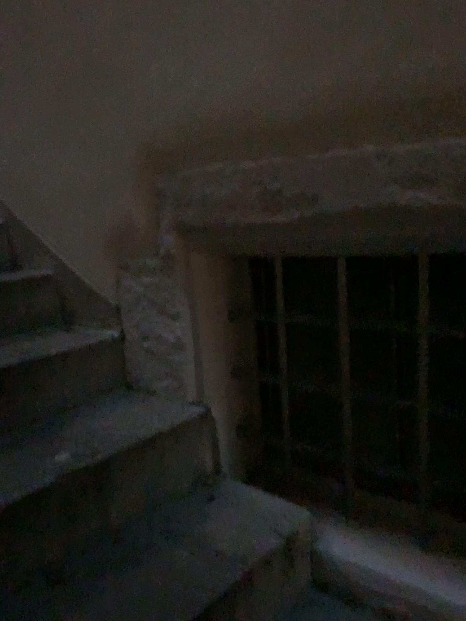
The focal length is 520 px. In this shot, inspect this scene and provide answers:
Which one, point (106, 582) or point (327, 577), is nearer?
point (106, 582)

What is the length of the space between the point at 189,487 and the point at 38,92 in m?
1.28

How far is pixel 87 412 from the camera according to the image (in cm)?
135

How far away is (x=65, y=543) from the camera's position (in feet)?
3.51

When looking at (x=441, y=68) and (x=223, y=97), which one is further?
(x=223, y=97)

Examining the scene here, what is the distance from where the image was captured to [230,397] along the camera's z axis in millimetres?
1420

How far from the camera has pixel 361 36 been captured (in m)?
0.90

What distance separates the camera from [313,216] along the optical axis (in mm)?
1047

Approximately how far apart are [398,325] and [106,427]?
702 millimetres

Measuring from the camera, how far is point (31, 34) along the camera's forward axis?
5.35 feet

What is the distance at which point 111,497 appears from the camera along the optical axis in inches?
45.0

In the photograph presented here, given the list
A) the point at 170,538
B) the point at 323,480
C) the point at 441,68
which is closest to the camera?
the point at 441,68

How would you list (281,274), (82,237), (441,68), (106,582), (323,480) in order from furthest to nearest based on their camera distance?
1. (82,237)
2. (323,480)
3. (281,274)
4. (106,582)
5. (441,68)

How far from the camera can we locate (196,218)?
125cm

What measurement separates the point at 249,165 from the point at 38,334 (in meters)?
0.79

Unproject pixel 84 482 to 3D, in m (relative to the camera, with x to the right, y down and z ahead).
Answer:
(-0.31, 0.38, 1.11)

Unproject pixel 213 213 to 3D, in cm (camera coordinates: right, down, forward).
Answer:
(-4, -21, 122)

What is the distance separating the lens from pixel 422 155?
2.85ft

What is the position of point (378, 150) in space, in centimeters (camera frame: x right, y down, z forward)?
(26, -27, 92)

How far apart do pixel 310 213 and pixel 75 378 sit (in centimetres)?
81

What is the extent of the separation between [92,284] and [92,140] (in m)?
0.42

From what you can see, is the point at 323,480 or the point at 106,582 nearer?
the point at 106,582

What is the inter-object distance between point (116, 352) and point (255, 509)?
62 centimetres
